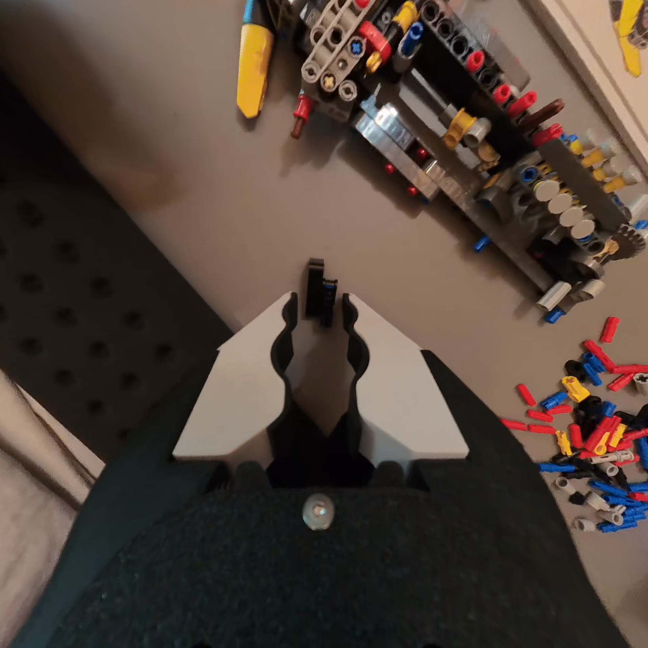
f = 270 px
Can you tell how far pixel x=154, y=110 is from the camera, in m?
~0.137 m
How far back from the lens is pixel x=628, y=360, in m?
~0.172 m
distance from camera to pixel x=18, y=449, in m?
~0.153 m
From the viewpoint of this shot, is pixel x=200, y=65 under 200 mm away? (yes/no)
Yes
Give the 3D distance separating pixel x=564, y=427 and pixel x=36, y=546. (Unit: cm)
~30.4 cm
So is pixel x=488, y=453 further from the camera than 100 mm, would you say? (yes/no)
No
